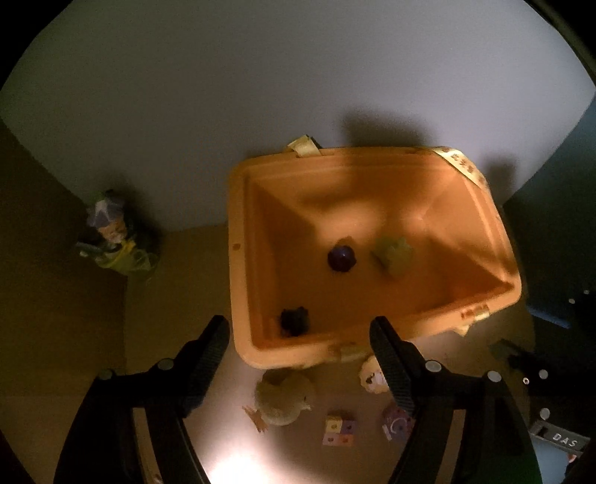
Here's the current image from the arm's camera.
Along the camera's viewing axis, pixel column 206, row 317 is 305 millimeters out.
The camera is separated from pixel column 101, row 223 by 187 millimeters.
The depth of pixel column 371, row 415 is 252 millimeters.
